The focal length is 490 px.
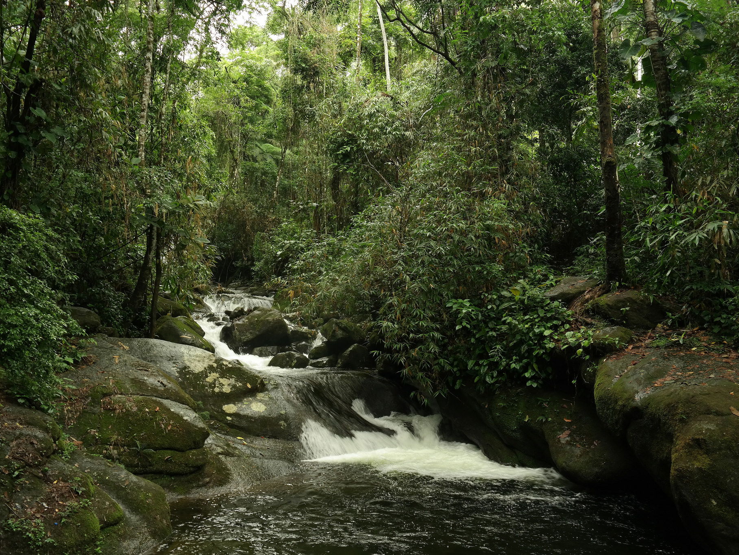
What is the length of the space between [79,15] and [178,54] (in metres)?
4.65

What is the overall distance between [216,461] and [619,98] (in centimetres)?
1030

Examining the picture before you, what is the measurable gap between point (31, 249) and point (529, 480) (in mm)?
7560

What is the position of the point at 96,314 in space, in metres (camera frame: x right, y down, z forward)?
(-4.95, 0.66, 8.69)

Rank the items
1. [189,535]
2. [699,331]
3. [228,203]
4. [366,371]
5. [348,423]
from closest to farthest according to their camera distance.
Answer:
[189,535], [699,331], [348,423], [366,371], [228,203]

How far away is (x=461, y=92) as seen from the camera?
39.1 ft

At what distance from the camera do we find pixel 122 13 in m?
9.94

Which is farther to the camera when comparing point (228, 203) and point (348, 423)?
point (228, 203)

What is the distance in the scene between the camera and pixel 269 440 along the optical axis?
8428mm

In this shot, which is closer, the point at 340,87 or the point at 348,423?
the point at 348,423

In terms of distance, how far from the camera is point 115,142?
7375mm

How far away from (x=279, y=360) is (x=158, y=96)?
682 cm

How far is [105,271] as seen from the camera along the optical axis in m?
9.81

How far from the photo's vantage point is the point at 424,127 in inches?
536

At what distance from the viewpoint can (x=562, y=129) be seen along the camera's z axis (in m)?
13.9

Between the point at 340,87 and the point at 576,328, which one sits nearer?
the point at 576,328

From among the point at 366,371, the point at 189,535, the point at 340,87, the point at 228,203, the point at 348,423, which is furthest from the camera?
the point at 228,203

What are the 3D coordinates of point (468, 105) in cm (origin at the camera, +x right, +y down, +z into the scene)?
(234, -409, 1160)

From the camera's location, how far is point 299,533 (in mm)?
5389

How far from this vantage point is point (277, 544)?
16.6ft

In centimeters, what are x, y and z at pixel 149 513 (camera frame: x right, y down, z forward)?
(-229, 245, 500)

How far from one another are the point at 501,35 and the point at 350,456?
9.62 meters

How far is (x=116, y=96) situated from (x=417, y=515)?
7.83 metres
